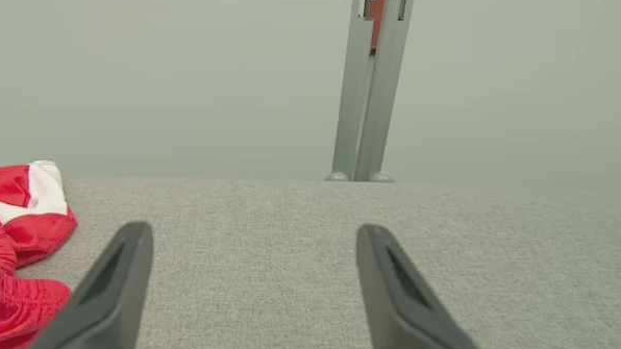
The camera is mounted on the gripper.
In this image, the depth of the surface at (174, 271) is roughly 31 cm.
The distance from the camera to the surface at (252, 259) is 33 cm.
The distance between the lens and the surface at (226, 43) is 70 cm.
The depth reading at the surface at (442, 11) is 72 cm.
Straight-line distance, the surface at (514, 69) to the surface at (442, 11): 14 cm.
